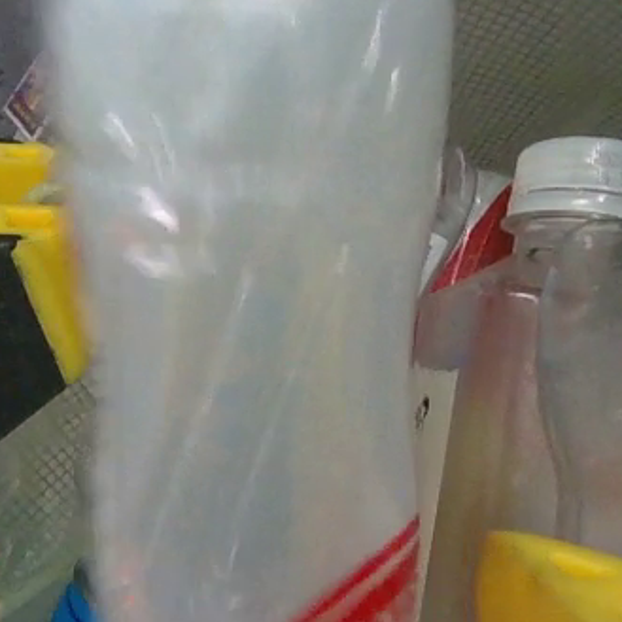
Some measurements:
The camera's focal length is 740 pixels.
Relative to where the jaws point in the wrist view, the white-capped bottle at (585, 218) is 21 mm up.
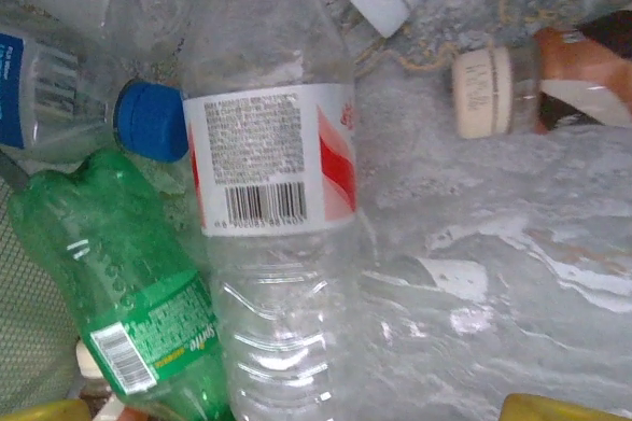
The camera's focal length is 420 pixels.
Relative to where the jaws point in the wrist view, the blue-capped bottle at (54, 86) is 64 mm up.
